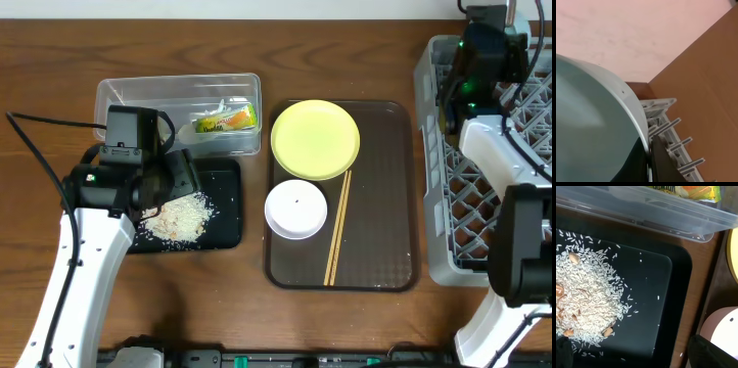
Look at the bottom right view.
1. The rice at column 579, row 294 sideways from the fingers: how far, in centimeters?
left 6.6 cm
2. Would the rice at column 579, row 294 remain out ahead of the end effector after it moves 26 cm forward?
no
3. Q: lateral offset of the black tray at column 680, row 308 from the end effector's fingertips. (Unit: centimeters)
right 7.1 cm
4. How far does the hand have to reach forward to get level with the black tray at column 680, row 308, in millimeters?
133 mm
